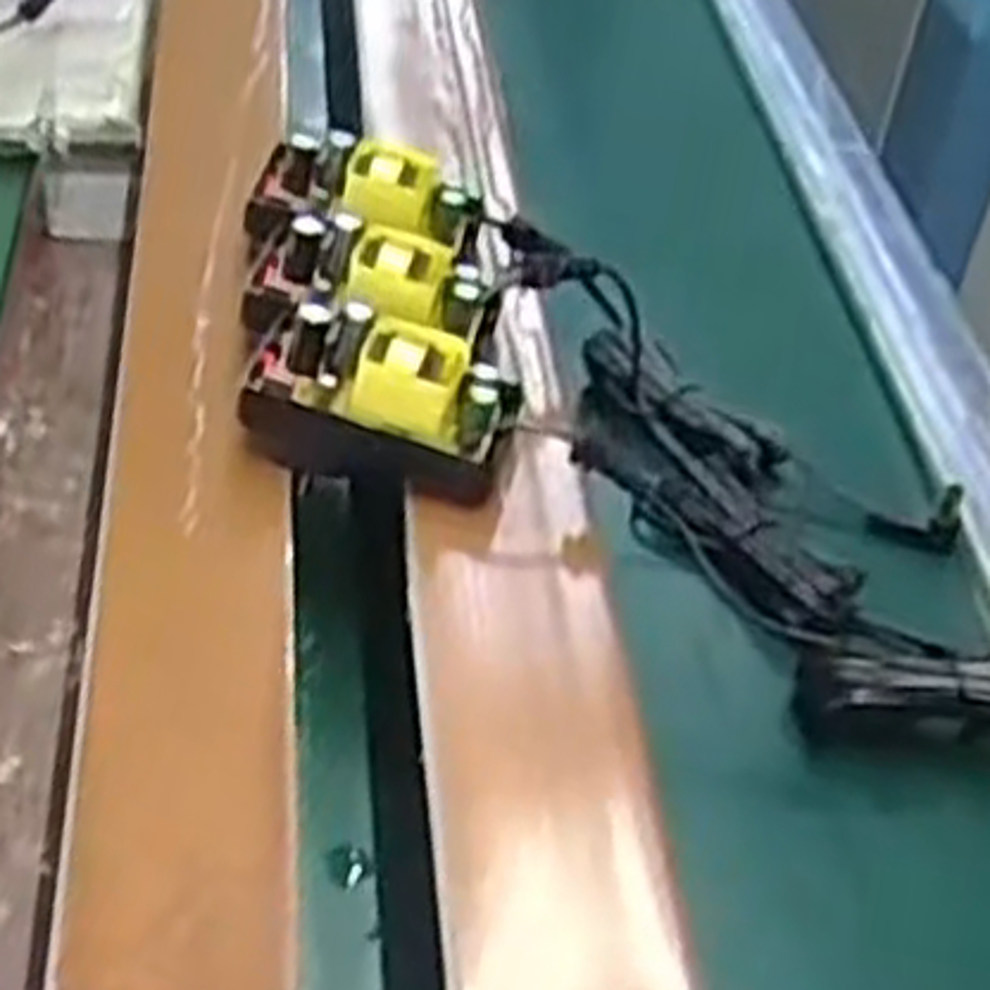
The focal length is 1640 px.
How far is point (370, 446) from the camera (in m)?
0.416
